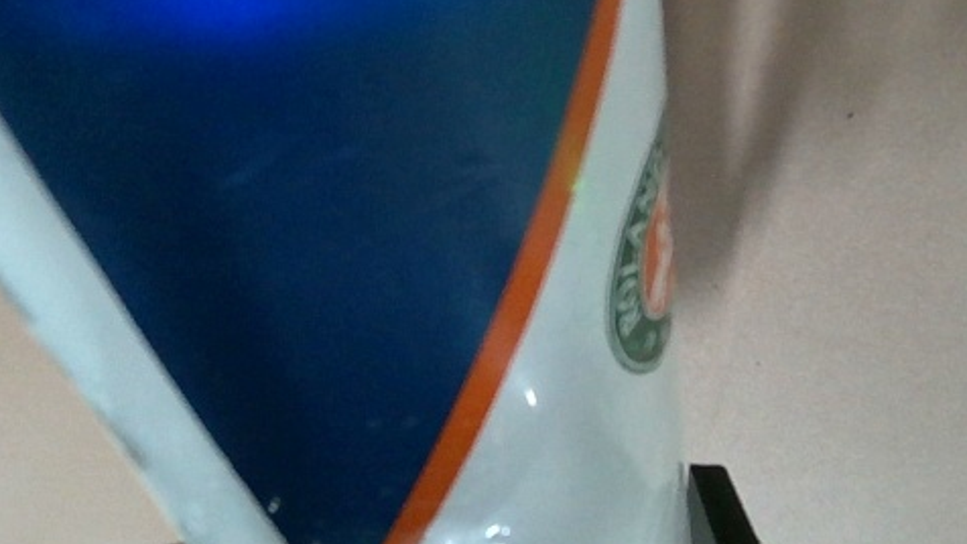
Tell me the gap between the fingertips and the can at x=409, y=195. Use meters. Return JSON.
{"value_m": 0.112}
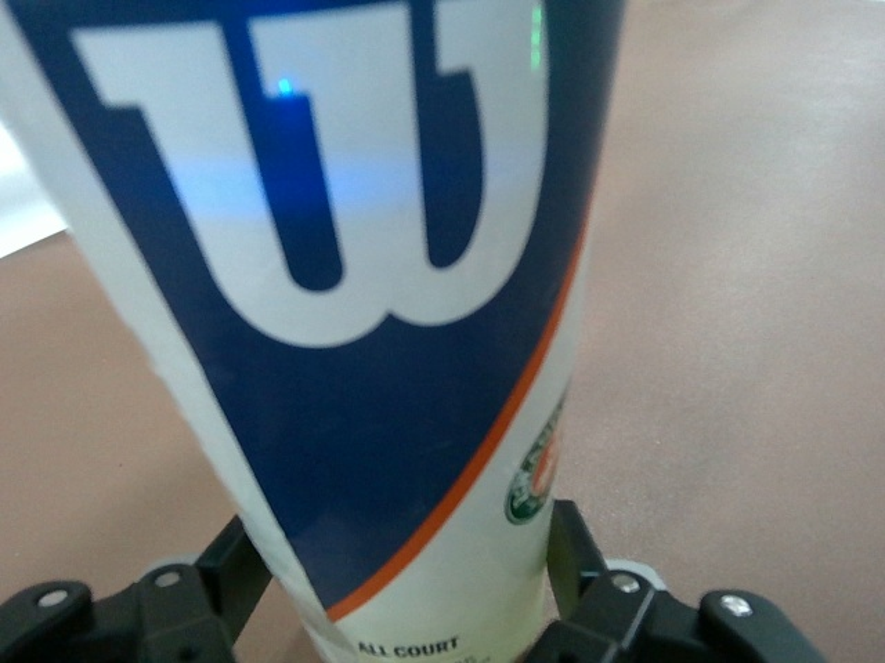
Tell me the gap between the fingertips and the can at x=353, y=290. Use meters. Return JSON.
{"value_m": 0.120}
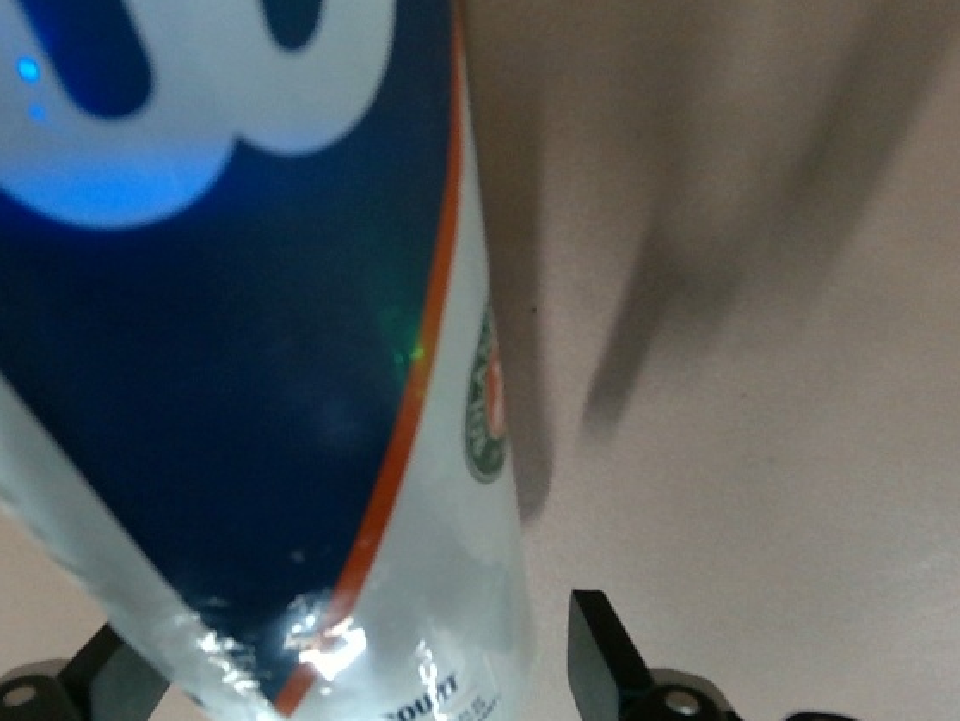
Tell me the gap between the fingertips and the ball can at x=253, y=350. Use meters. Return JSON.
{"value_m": 0.115}
